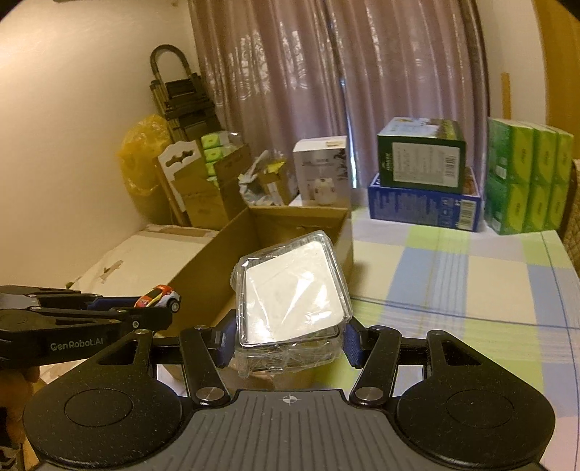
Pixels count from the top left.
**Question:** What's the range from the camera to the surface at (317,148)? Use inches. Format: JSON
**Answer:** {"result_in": 25.1}

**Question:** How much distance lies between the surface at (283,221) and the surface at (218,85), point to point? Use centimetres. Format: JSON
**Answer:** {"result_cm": 177.2}

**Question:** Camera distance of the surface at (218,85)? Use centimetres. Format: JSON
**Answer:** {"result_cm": 172.6}

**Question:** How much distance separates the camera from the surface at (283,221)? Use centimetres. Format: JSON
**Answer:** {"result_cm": 52.8}

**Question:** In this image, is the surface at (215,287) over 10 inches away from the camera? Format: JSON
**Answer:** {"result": true}

